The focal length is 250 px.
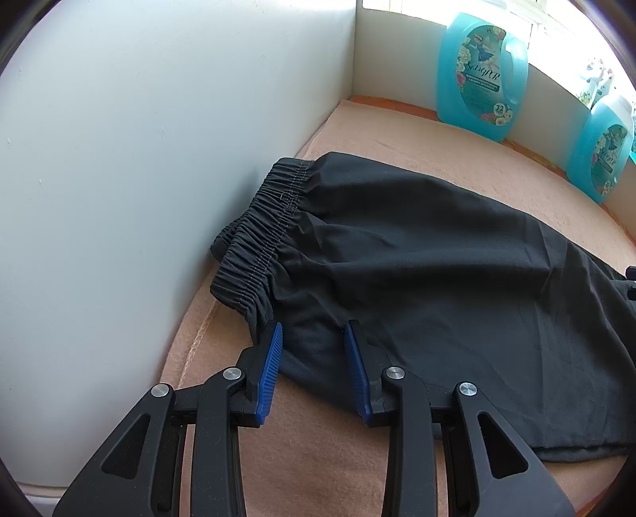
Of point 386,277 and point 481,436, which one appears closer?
point 481,436

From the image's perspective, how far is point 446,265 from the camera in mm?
120

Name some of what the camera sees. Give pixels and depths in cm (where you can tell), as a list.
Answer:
- peach towel (417,131): 28.9 cm
- elastic waistband (262,238): 13.7 cm
- white panel (139,158)

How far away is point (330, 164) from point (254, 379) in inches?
5.48

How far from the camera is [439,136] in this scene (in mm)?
285

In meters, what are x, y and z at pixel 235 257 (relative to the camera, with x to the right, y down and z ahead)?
(-0.041, -0.004, 0.130)

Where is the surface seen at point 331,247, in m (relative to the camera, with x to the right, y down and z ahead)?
(0.010, -0.009, 0.129)

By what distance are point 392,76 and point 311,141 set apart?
11.16 inches

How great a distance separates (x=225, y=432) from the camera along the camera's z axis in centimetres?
4.9

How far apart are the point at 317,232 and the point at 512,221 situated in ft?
0.481

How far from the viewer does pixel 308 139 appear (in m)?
0.278

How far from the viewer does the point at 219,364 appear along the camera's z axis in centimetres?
12.6

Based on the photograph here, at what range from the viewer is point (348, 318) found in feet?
0.389

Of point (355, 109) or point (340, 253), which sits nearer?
point (340, 253)

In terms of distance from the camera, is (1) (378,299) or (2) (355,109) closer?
(1) (378,299)

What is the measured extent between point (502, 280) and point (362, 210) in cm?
10.0

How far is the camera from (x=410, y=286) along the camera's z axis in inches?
4.82

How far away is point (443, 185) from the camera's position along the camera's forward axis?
0.143 m
